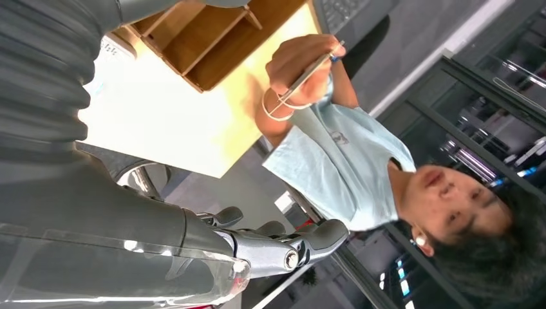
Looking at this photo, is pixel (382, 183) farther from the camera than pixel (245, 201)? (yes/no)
No
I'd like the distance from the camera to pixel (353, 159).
636 millimetres
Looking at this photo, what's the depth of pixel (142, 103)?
445 millimetres
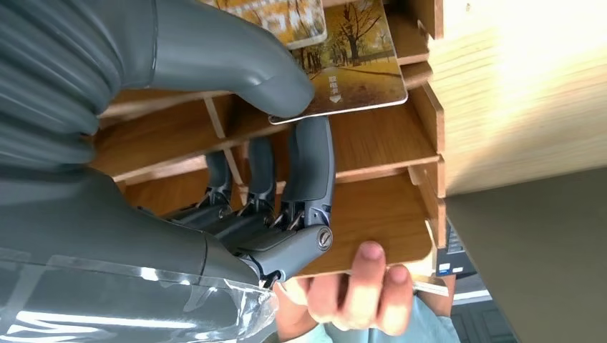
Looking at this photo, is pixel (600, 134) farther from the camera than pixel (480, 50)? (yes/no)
Yes
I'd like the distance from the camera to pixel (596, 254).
240 millimetres
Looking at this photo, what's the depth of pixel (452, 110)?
253 millimetres
